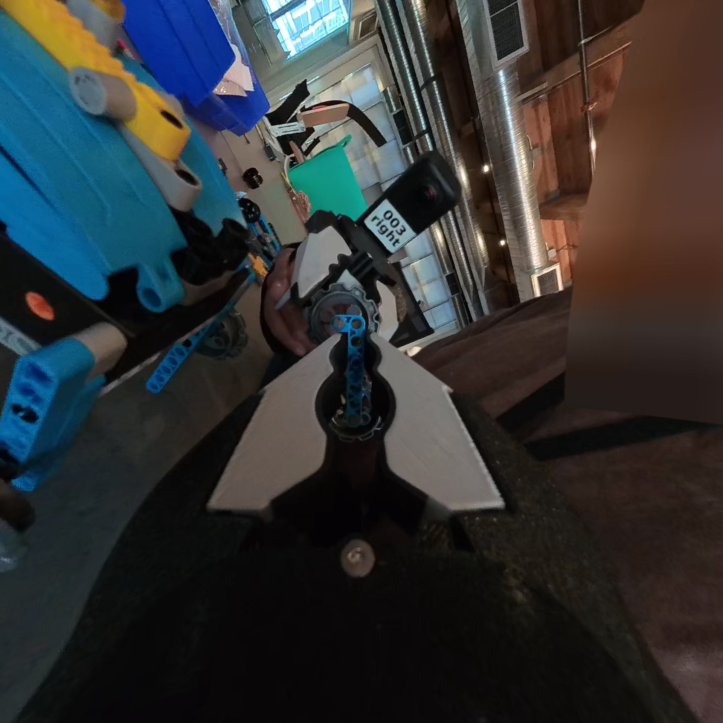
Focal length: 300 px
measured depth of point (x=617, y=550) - 6.3 inches
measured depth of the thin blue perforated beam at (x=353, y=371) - 5.4 inches
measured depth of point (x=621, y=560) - 6.2 inches
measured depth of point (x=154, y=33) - 13.7 inches
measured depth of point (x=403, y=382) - 3.9 inches
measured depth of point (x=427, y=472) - 2.8 inches
